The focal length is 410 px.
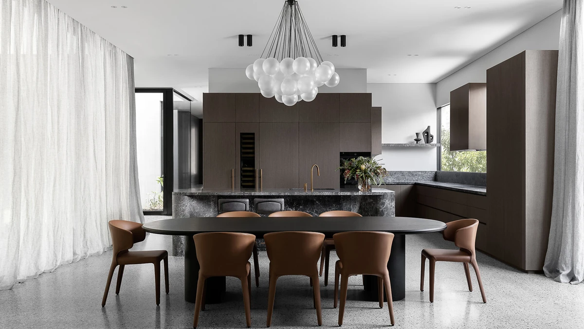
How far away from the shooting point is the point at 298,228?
3.38 m

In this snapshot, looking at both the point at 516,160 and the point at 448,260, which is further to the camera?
the point at 516,160

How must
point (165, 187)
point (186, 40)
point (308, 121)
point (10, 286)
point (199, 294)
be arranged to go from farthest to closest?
point (165, 187), point (308, 121), point (186, 40), point (10, 286), point (199, 294)

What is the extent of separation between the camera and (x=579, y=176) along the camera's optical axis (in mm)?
4016

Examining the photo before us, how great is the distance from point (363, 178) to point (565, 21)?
107 inches

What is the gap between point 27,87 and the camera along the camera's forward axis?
4336mm

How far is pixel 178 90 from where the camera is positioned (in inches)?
375

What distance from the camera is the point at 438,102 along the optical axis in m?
8.72

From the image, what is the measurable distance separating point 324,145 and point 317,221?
366cm

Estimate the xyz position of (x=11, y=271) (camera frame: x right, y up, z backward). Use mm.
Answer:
(-2732, -1043, -4020)

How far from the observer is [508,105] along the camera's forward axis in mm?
4758

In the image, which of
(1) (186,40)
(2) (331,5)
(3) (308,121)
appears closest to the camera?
(2) (331,5)

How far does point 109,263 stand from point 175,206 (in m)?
1.04

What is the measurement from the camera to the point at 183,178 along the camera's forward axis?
952cm

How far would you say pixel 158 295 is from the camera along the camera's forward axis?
3496 mm

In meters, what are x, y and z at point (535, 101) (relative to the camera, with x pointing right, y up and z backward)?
(2.62, 0.67, -4.43)

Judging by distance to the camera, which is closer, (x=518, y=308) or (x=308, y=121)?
(x=518, y=308)

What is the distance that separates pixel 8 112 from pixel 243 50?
11.3 feet

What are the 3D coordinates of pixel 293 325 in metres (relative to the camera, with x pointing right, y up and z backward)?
(0.01, -1.18, -3.04)

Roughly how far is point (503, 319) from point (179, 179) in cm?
747

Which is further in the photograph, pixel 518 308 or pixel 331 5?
pixel 331 5

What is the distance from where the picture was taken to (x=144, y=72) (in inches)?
313

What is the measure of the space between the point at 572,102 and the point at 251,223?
3.41 meters
